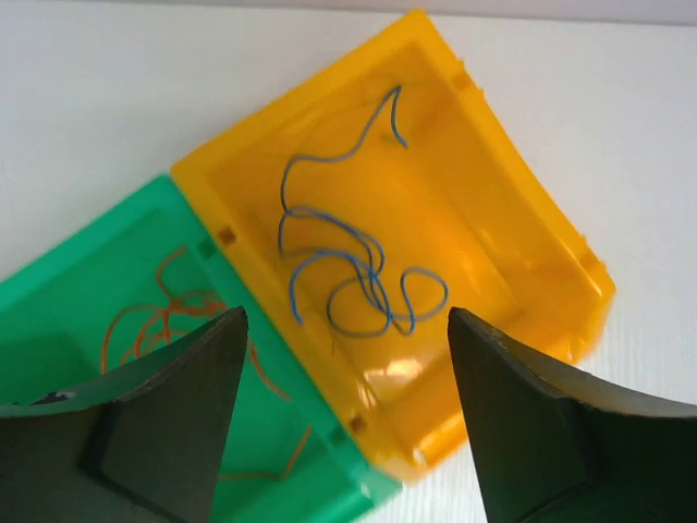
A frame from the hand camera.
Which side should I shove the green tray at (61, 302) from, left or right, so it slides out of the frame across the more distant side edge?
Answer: Left.
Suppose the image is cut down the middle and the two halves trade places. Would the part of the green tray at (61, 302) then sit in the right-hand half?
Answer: Yes.
